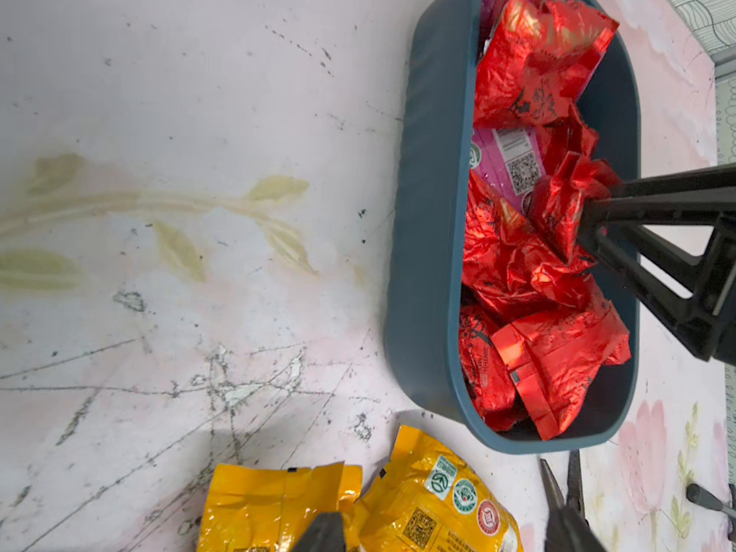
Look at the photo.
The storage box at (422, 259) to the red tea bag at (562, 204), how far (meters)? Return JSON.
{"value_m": 0.074}
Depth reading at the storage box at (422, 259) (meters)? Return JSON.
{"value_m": 0.196}
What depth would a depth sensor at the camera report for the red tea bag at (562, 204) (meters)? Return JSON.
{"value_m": 0.200}
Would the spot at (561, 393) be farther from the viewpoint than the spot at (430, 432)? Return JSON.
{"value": false}
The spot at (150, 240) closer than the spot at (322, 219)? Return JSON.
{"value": true}
